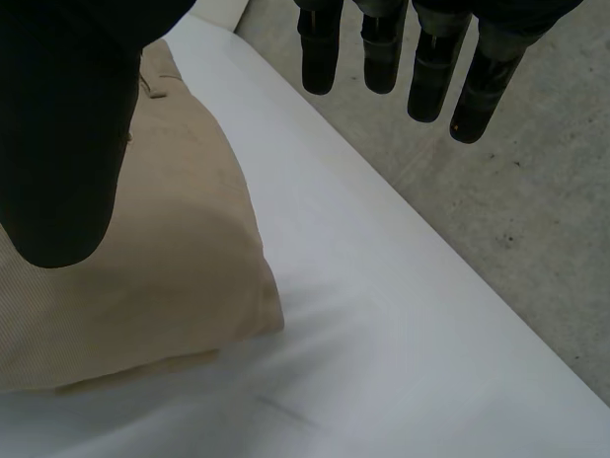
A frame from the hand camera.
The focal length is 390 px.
What is the distance between the camera and point column 528, row 271? Give it in cm.
About 60.2 centimeters.
How far apart are point column 528, row 271 and point column 458, row 179 in real space, point to point? Give it in cm.
About 18.4 centimeters.
Which one's nearer, point column 583, row 23 or point column 255, row 209?
Point column 255, row 209.
Determine the distance from point column 318, row 281 to point column 532, row 258. Give it in cm.
About 41.5 centimeters.
Quick one: depth of point column 532, row 258? Give it in cm.
About 59.8 centimeters.
Who's closer to the camera, point column 318, row 281 or point column 493, row 245?
Point column 318, row 281.
What's the z-distance of point column 458, row 179 from the camera? Give it in cm.
About 65.9 centimeters.
